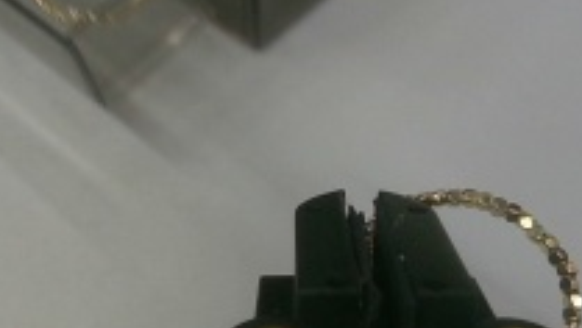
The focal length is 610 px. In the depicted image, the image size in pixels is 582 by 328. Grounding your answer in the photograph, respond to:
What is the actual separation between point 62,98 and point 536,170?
18.7cm

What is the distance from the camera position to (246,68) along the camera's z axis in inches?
10.00

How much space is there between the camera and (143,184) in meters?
0.223

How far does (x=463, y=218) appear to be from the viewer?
21.8 cm

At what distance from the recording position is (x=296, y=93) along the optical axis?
24.7cm

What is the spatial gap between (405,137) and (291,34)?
6.9 cm

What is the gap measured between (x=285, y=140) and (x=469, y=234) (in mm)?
77

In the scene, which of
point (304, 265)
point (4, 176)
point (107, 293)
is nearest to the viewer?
point (304, 265)

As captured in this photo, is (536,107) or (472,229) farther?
(536,107)

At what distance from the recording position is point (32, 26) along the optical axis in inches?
7.34

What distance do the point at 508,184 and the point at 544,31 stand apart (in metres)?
0.084

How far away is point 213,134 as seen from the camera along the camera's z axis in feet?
0.774

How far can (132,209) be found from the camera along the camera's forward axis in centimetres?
21.7

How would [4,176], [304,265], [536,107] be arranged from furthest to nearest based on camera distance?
1. [536,107]
2. [4,176]
3. [304,265]

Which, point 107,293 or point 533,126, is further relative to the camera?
point 533,126

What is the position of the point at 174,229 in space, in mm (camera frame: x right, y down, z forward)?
(-41, 23, 213)

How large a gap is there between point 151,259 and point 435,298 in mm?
149

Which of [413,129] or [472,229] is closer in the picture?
[472,229]

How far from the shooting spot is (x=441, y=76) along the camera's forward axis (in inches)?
9.99

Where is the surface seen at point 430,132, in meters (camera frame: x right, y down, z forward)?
(0.055, -0.012, 0.238)

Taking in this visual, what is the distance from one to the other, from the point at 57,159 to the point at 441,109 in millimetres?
150

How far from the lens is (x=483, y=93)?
0.818ft

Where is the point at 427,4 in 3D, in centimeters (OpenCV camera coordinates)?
(6.1, -7.1, 27.7)
